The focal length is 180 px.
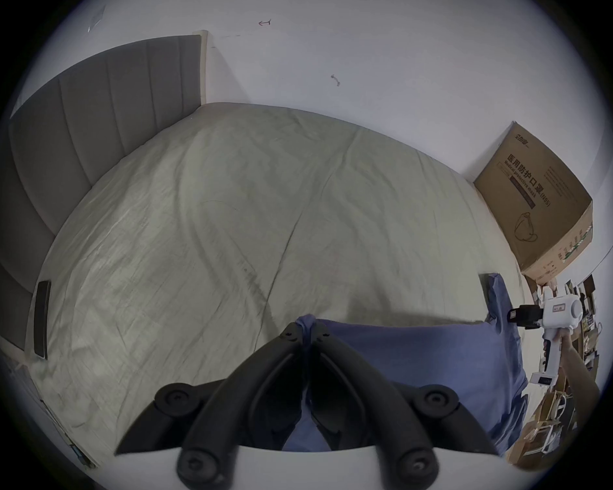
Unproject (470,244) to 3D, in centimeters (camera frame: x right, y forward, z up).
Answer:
(42.4, 35.6, 0.1)

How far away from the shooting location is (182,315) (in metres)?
0.166

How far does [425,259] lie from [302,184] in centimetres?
26.5

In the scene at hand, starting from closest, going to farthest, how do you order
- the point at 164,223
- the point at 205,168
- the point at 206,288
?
the point at 206,288, the point at 164,223, the point at 205,168

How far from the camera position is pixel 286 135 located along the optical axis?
0.450 meters

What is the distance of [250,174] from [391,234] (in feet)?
0.913

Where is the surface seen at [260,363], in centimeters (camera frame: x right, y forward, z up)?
(-1.9, 6.5, -4.9)

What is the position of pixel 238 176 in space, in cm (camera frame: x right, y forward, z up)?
(-12.5, 31.1, 12.6)

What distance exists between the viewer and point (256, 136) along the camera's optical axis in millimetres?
423

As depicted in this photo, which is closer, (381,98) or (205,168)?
(205,168)

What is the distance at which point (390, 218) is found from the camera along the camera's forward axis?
1.068 feet

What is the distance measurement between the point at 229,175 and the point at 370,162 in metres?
0.359

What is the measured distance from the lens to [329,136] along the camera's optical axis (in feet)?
1.643

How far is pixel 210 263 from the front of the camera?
0.209 m

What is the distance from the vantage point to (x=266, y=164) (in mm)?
348

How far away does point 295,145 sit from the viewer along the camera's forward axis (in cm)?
41.8

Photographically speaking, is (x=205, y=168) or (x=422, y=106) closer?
(x=205, y=168)

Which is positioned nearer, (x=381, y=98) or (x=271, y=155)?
(x=271, y=155)

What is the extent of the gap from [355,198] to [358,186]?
4.3 cm

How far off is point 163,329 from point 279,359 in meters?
0.174

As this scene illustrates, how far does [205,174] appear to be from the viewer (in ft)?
0.990

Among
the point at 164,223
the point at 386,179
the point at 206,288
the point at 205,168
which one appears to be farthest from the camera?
the point at 386,179

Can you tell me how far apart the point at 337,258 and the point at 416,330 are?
14.9 cm
